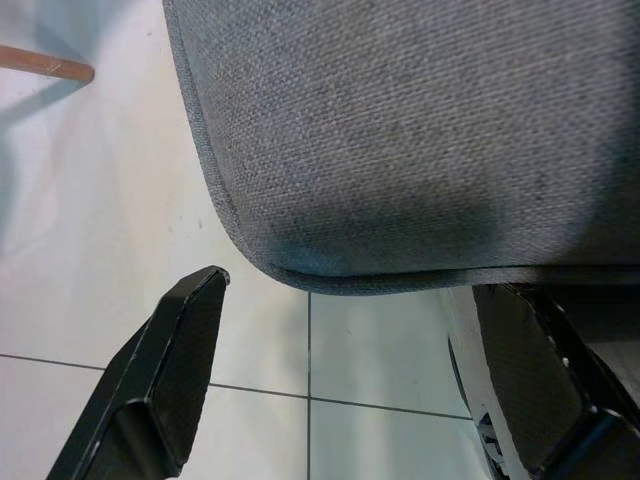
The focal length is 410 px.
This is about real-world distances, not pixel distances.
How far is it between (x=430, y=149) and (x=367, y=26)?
0.074 ft

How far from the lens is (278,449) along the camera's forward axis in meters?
0.442

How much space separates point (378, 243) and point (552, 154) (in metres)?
0.036

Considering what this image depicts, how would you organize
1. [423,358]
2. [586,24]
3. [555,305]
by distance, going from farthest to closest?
[423,358]
[555,305]
[586,24]

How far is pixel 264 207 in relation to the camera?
0.087 metres

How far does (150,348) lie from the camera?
0.076m

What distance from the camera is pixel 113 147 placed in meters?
0.493

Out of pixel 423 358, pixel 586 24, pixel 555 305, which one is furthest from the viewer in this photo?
pixel 423 358

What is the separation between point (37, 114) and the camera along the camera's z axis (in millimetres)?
522

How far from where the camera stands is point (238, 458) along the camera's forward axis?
1.489 feet

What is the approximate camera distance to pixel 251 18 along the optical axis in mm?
69

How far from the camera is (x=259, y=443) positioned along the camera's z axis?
1.468 feet

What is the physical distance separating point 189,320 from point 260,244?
2.3 cm

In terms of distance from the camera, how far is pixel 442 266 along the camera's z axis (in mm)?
93

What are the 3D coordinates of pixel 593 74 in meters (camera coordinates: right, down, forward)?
(0.041, -0.025, 0.062)

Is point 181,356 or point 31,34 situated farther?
point 31,34

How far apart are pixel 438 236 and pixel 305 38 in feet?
0.147

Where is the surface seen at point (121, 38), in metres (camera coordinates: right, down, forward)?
(-0.241, -0.240, 0.484)

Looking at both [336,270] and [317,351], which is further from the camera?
[317,351]

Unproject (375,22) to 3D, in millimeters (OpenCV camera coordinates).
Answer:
(8, -35, 65)

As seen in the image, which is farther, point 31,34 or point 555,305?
point 31,34

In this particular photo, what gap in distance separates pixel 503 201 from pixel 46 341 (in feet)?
2.038

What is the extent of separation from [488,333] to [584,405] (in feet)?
0.121
